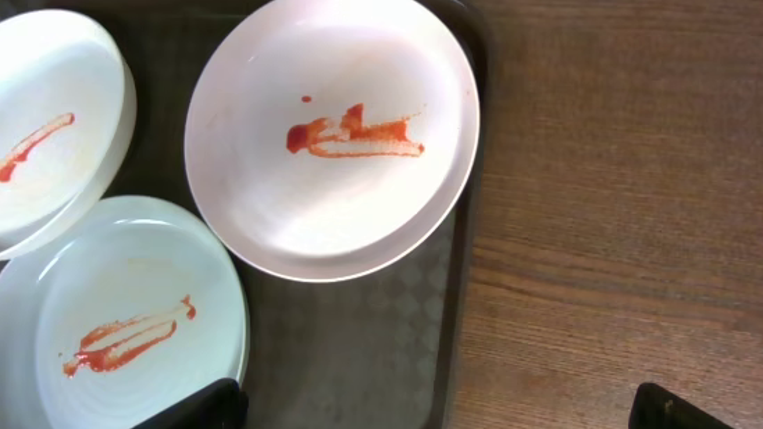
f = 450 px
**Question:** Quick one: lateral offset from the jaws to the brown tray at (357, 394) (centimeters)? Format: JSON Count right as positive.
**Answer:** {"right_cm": -4.7}

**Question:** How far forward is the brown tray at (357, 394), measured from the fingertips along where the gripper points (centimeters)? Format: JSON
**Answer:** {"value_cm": 13.5}

